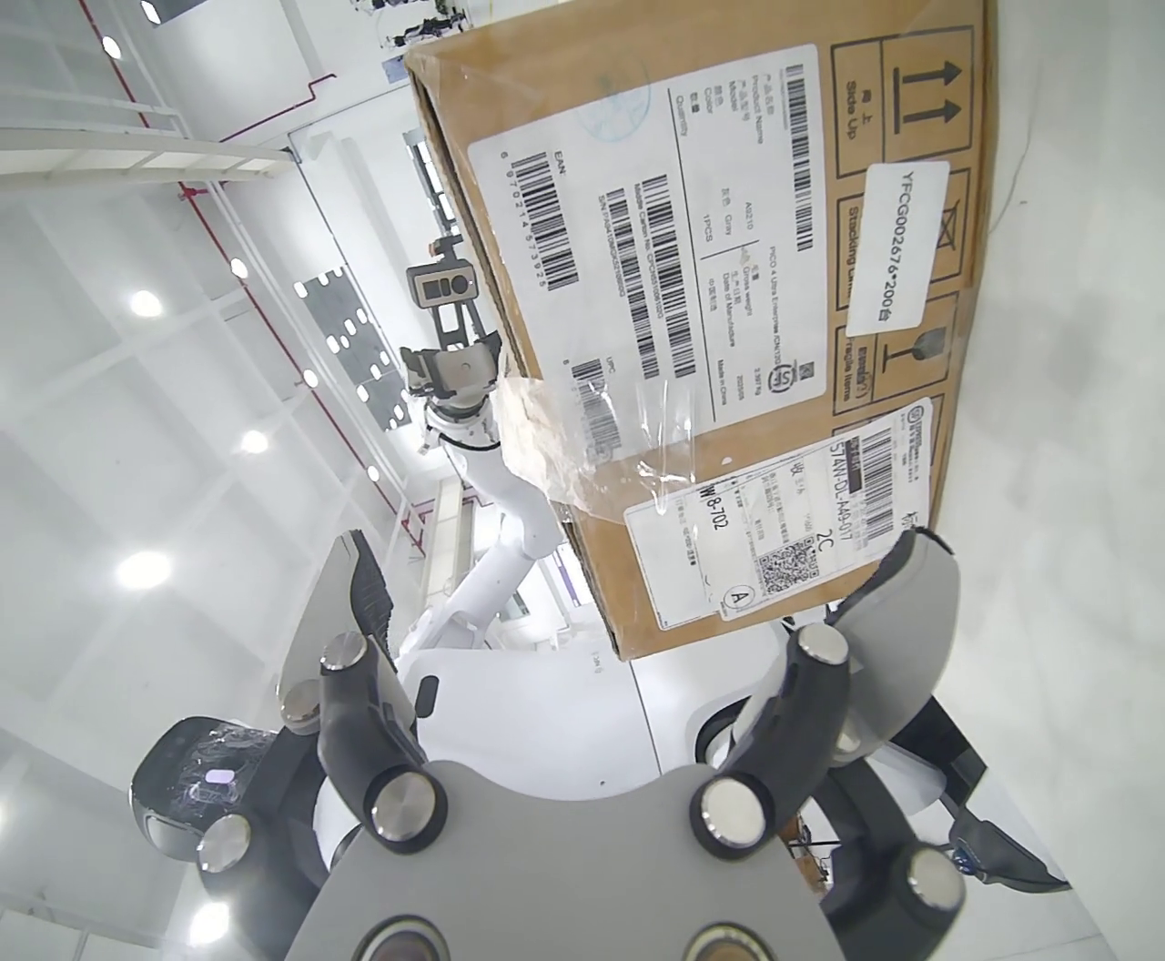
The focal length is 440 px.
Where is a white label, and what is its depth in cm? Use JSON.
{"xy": [904, 195], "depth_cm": 12.7}
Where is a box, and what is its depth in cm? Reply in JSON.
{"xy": [653, 175], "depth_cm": 11.7}
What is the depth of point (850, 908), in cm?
6.6
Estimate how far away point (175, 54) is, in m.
3.47
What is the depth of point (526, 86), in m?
0.10
